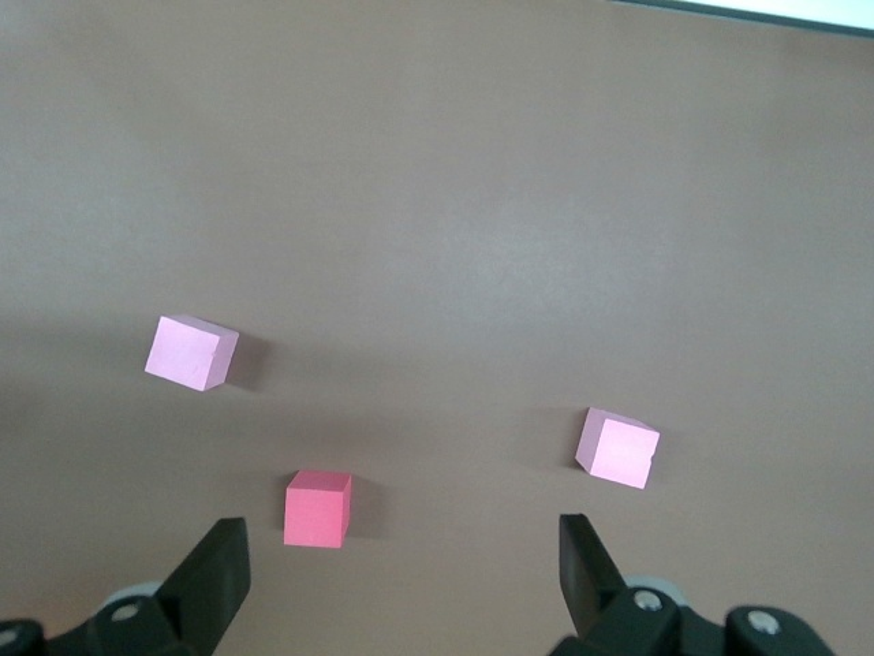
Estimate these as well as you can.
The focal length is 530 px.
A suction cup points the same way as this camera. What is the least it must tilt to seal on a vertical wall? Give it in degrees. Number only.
87
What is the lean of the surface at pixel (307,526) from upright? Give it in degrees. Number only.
90
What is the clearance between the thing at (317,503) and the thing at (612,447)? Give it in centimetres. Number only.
24.8
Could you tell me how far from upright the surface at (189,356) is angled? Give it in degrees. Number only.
89
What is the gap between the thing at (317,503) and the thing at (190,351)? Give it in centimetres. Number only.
12.6
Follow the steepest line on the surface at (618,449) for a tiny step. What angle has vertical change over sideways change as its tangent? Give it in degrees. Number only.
2
